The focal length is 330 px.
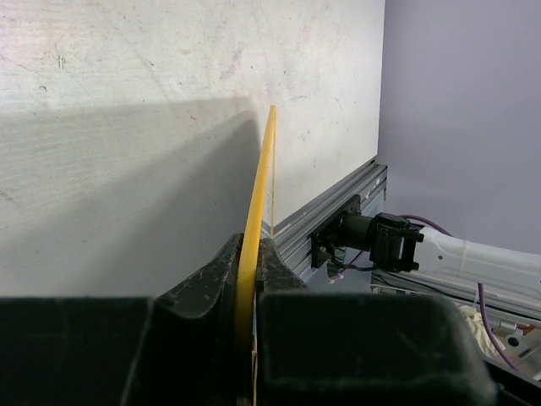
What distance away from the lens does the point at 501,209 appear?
2.309 feet

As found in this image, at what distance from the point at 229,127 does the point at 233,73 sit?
5.3cm

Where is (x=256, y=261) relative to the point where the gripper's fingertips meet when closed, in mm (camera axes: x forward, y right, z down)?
(-38, 3, 2)

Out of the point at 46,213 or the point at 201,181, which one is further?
the point at 201,181

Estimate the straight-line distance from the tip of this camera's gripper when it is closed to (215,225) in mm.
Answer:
199

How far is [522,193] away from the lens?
67.0cm

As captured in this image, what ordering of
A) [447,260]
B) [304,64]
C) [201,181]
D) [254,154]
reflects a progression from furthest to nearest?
1. [447,260]
2. [304,64]
3. [254,154]
4. [201,181]

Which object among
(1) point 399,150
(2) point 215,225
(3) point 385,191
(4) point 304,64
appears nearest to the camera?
(2) point 215,225

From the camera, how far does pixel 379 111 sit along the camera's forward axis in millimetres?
764

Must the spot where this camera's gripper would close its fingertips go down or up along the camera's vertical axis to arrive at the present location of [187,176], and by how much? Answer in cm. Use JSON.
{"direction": "up", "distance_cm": 4.4}

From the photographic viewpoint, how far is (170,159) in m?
0.281

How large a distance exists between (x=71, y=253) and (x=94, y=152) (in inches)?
2.77

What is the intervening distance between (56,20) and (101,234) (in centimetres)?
13.9

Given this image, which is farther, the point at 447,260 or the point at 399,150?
the point at 399,150

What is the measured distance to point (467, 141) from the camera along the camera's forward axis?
69.3 cm

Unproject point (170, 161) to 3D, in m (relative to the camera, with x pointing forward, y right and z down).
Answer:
(0.281, -0.080, -0.037)

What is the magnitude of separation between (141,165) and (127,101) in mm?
48

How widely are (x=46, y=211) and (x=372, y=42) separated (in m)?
0.629

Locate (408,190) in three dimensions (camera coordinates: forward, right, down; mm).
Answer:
(803, 351, -37)

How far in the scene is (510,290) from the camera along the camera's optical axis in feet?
1.462

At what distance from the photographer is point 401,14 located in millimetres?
672

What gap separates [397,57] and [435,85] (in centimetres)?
9.9

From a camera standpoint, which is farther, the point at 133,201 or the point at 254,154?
the point at 254,154

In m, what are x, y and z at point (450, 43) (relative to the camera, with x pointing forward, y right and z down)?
(0.646, 0.368, -0.320)

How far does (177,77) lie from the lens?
272mm

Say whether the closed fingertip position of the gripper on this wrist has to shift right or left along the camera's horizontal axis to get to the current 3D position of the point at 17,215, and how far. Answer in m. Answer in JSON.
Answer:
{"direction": "left", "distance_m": 0.141}

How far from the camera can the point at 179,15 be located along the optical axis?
264 mm
